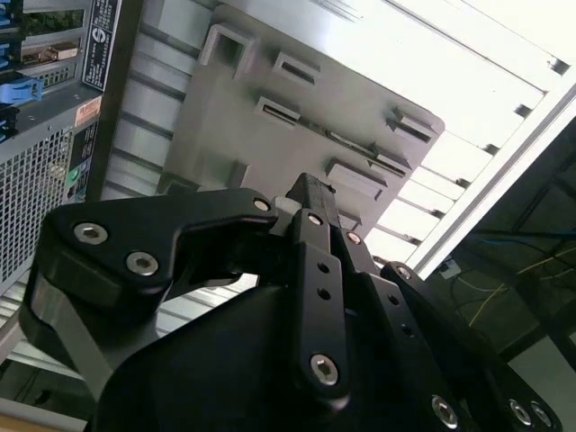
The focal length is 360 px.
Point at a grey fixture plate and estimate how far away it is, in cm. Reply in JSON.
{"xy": [229, 143], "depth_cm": 32.9}
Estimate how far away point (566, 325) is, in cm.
112.2
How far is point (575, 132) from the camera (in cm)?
106.8
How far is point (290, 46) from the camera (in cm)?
28.4
